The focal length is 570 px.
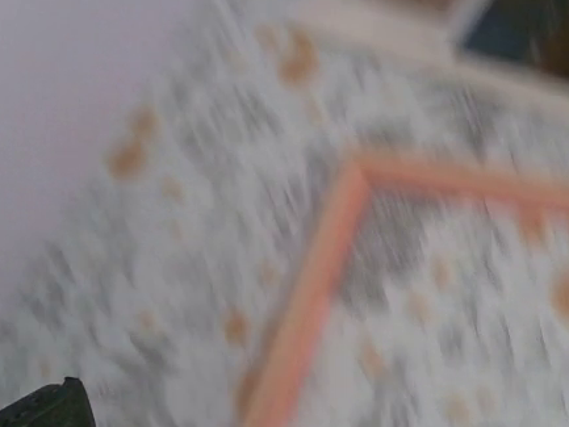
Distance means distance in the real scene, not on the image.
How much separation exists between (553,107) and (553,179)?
0.186 ft

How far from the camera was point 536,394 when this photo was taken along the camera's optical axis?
1.067ft

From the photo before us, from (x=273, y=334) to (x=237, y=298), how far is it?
4.3 cm

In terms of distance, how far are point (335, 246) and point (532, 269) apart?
14.0 centimetres

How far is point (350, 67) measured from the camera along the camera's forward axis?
48.6cm

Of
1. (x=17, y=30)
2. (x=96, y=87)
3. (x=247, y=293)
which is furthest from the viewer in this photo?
(x=96, y=87)

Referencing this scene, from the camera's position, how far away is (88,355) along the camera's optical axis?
47.0 centimetres

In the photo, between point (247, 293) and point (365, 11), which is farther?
point (365, 11)

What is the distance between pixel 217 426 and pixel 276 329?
3.03 inches

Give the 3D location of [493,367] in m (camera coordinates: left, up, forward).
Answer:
(-0.130, -0.095, 0.342)

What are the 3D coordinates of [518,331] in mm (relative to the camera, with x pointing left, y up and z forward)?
(-147, -74, 344)

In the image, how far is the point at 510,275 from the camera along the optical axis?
0.360 m

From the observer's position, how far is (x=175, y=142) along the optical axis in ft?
1.745

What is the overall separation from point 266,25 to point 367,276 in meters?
0.281

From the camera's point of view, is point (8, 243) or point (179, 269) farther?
point (8, 243)

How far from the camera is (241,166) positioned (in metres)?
0.489

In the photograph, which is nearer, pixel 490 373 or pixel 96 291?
pixel 490 373

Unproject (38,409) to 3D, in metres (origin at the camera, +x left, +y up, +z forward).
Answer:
(0.035, -0.028, 0.085)

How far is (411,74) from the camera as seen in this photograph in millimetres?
457

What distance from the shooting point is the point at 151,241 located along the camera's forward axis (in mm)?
493

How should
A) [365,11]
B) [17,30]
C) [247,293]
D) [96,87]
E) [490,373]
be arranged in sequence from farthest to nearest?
[96,87], [365,11], [17,30], [247,293], [490,373]

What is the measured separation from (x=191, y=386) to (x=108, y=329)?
9.6 cm

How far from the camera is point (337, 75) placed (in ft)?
1.601
